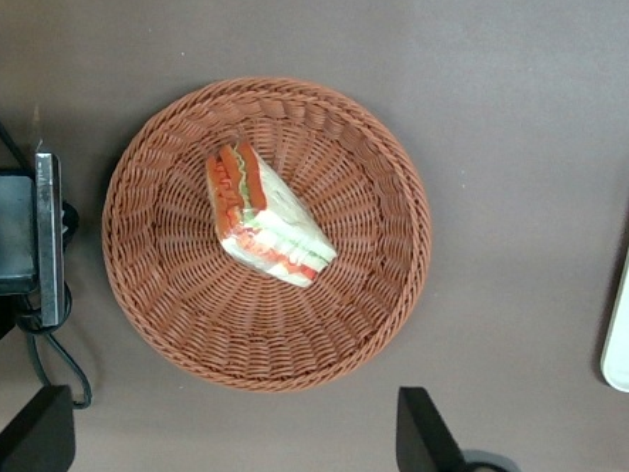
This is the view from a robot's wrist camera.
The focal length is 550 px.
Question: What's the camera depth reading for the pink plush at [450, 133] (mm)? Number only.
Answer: Not found.

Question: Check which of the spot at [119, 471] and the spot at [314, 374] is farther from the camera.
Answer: spot at [119, 471]

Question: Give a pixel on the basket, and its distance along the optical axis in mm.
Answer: [142, 297], 517 millimeters

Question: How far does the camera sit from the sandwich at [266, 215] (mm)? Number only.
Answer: 402

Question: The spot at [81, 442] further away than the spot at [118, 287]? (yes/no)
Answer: Yes.

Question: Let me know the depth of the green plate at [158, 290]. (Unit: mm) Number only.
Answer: Not in frame.

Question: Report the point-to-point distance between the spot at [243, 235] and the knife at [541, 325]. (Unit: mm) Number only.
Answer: Not visible.

